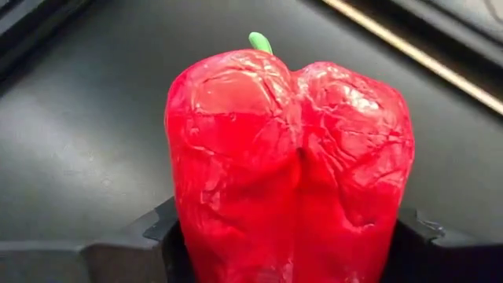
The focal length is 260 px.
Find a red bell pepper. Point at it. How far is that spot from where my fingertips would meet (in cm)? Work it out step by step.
Where the fingertips would meet: pixel (277, 188), depth ≈ 11.0 cm
Red bell pepper: pixel (291, 141), depth ≈ 6.2 cm
Ahead = object depth - fingertip depth = 6.2 - 11.0 = -4.8 cm
Right of the fingertips ≈ -0.1 cm
Down from the fingertips ≈ -2.0 cm
Distance = √(ahead² + right² + down²) = √((-4.8)² + (-0.1)² + (-2.0)²) = 5.2 cm
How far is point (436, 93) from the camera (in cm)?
14.1
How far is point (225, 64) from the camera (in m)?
0.07
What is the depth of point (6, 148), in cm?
13.0
